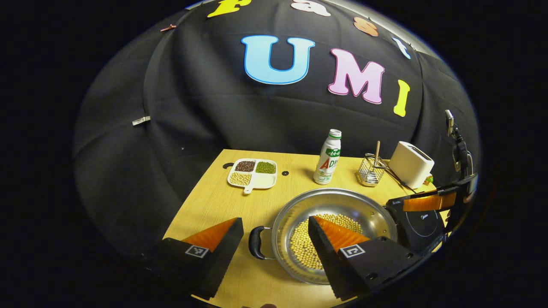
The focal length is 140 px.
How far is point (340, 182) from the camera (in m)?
0.448
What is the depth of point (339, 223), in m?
0.284
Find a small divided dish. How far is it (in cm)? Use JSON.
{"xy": [263, 180], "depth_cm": 43.2}
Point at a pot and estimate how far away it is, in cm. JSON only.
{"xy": [335, 201], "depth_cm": 31.3}
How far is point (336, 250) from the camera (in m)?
0.073
